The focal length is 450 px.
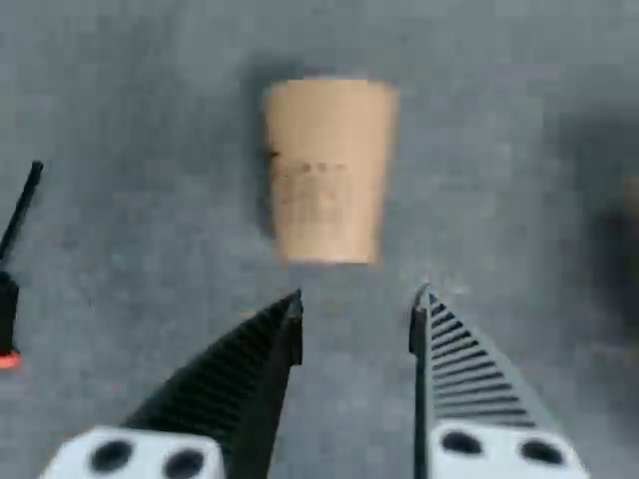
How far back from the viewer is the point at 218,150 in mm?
281

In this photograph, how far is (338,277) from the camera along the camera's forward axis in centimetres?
26.2

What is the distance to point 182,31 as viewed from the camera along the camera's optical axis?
0.294 meters

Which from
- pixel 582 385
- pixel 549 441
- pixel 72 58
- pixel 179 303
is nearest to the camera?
pixel 549 441

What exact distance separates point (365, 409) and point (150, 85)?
0.791 feet

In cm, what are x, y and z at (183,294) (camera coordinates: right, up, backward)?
(-8.3, -3.4, -27.6)

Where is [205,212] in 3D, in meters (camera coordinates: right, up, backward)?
(-0.070, 0.016, -0.279)

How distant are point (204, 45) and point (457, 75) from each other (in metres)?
0.159

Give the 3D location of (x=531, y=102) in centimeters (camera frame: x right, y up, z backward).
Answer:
(12.0, 7.7, -25.5)

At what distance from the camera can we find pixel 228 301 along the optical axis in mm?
271

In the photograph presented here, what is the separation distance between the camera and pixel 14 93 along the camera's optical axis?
310 mm

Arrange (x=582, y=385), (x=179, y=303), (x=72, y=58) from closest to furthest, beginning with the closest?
(x=582, y=385)
(x=179, y=303)
(x=72, y=58)

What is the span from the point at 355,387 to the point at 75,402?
17.5 centimetres

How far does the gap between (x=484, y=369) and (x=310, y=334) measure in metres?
0.175

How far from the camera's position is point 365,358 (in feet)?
0.838

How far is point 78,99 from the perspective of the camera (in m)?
0.301

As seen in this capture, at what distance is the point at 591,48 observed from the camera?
0.253 meters

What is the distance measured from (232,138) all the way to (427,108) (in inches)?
4.71

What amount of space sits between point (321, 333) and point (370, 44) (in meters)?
0.175

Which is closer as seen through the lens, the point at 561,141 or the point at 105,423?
the point at 561,141

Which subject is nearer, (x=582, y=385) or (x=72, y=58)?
(x=582, y=385)

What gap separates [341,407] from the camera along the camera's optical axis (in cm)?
25.5
